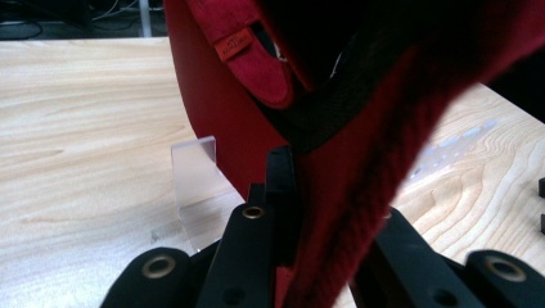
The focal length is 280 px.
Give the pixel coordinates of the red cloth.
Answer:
[212,96]

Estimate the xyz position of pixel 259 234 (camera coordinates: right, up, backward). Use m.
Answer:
(-0.003, -0.020, -0.068)

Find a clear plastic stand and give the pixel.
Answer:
(193, 164)

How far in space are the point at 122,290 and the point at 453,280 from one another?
0.064 meters

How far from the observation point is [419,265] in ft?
0.188

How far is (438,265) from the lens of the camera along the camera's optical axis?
0.187ft

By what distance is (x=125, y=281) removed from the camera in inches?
2.18

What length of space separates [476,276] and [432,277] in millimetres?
12

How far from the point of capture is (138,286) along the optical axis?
0.177ft

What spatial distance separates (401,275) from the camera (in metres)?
0.055

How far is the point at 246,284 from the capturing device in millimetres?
54

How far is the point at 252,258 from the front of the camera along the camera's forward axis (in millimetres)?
60

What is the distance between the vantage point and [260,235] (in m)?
0.068

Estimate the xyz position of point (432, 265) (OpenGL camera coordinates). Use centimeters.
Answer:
(3.3, -2.3, -5.7)

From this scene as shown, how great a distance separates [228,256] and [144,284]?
0.017 m
